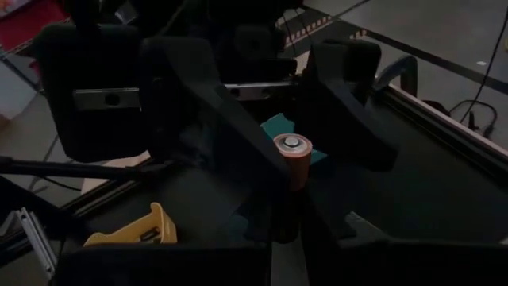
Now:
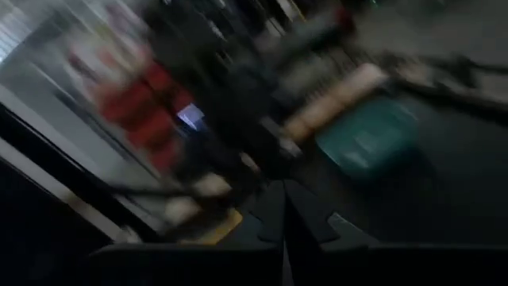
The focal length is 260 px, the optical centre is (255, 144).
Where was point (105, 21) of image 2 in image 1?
out of view
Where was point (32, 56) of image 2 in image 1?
out of view
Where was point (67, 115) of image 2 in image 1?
out of view
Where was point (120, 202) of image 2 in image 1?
[5, 179]
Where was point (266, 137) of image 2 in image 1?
moved
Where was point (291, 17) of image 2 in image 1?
out of view
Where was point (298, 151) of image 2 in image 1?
hidden
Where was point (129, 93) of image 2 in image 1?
[39, 14]
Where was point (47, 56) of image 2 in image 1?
out of view
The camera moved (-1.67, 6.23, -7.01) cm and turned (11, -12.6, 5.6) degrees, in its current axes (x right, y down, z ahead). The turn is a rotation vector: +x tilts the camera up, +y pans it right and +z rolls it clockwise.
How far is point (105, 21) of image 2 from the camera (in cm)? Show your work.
Same point in image 1: out of view, so can't triangulate
Estimated depth ≈ 211.4 cm
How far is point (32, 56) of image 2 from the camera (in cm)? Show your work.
Same point in image 1: out of view, so can't triangulate
Estimated depth ≈ 230.5 cm
